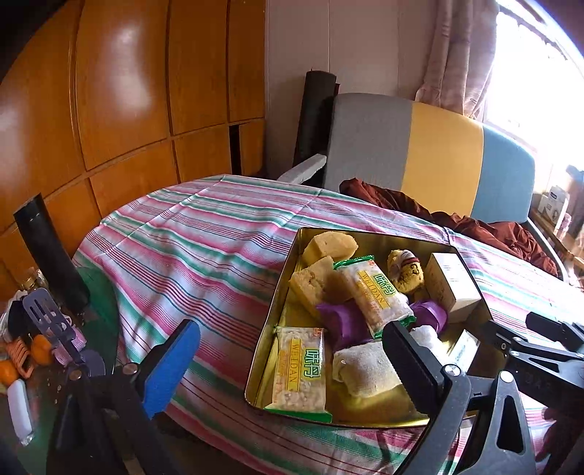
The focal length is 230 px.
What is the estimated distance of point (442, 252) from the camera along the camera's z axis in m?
0.313

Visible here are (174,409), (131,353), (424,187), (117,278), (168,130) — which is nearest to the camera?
(174,409)

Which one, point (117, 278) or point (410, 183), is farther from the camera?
point (410, 183)

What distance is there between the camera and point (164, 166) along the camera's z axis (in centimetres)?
72.7

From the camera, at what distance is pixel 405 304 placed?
0.222 meters

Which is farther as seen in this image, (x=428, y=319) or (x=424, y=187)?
(x=424, y=187)

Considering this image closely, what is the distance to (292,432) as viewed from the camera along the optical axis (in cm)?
16.3

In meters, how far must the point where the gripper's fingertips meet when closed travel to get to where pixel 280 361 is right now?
0.099

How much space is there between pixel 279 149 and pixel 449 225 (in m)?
1.150

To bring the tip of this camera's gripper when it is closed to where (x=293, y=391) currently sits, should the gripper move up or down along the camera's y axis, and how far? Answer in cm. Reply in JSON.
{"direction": "down", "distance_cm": 8.8}

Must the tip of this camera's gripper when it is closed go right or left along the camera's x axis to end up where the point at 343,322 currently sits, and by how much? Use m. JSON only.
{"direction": "right", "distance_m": 0.056}

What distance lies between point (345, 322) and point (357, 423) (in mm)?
109

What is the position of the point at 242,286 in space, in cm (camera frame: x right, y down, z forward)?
(-7.0, 4.4, 31.8)

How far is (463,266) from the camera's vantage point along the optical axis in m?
0.261

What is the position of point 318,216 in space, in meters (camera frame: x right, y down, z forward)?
(0.061, -0.086, 0.481)

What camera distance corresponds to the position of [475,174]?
2.309 feet

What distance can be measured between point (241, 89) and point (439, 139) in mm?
1017

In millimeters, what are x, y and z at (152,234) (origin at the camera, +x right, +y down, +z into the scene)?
(-308, -47, 432)

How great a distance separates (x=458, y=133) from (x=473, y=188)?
0.262 m

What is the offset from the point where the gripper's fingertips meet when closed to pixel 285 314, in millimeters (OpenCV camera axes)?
(-6, 39, 143)

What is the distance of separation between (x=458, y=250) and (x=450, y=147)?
0.659 metres

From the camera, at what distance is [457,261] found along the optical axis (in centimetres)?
27.2

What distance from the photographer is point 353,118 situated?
0.875 meters

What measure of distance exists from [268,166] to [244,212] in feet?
3.418

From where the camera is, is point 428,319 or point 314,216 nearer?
point 428,319

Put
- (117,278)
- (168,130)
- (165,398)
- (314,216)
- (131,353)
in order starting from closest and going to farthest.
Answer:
(165,398), (131,353), (117,278), (314,216), (168,130)

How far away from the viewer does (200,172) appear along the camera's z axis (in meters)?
0.928
